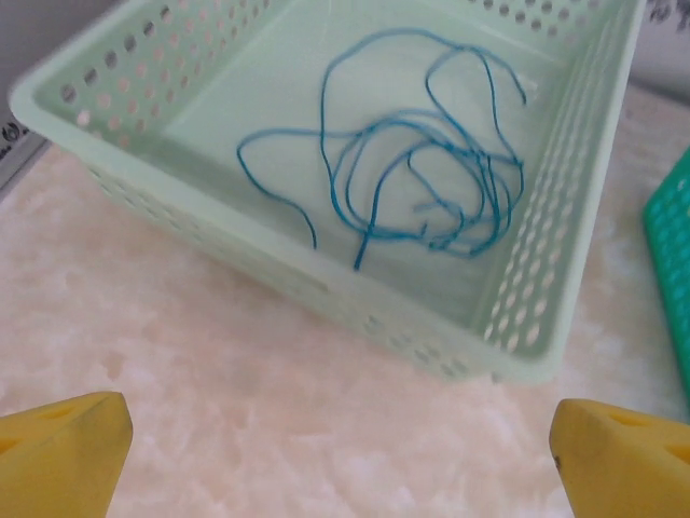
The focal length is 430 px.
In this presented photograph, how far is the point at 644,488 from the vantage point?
0.068m

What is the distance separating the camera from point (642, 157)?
340 mm

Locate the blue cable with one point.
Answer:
[421,173]

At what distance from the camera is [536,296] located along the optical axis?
0.649ft

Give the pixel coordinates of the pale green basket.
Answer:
[325, 291]

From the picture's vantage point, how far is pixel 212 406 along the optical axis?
0.705 feet

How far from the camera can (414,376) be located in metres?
0.237

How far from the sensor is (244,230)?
0.169 meters

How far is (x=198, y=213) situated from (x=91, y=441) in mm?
104

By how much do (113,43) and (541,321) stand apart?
24.2 cm

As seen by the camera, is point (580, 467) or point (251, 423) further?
point (251, 423)

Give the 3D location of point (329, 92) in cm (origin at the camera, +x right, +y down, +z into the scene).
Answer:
(-0.6, -12.7, 31.7)

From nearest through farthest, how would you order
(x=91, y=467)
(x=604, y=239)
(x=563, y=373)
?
(x=91, y=467) < (x=563, y=373) < (x=604, y=239)

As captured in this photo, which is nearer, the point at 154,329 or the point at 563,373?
the point at 154,329

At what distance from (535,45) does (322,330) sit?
0.315 metres

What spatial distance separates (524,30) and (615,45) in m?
0.102

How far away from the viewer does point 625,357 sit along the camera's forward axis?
26.0 cm

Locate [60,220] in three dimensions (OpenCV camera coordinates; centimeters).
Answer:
(-16.2, -2.4, 24.6)

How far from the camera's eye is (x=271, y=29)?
33.6 cm
